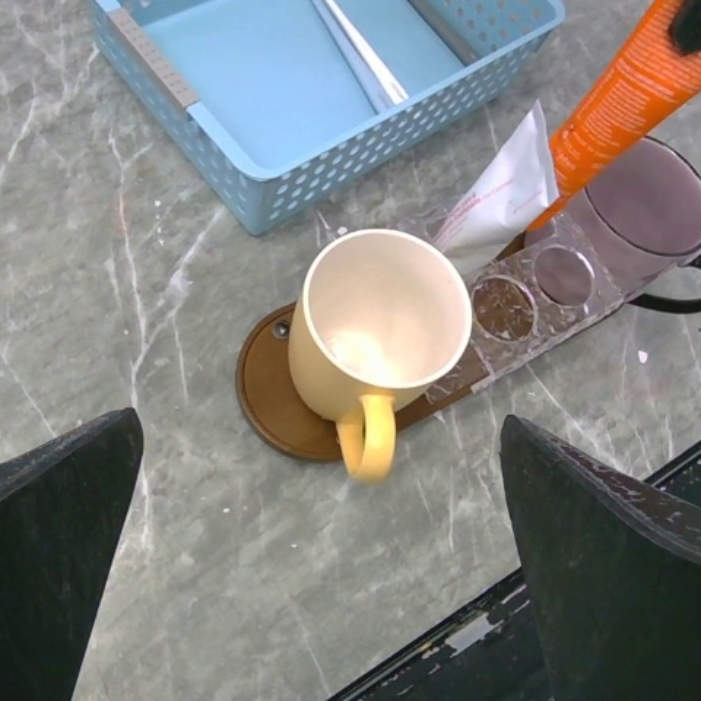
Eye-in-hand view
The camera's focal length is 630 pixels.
Say whether the arm needs to shift left or right to align with the orange toothpaste tube. right
Looking down the gripper's axis, how far ahead of the tips is the orange toothpaste tube (millimeters)? Leave out the unit. 159
What's the sideways correction so the jaws line up with the yellow mug (millimeters)? Leave out the unit. Positive means right. +26
how far is the yellow mug in front of gripper along the direction its pointing
In millimeters, please. Leave out the unit. 162
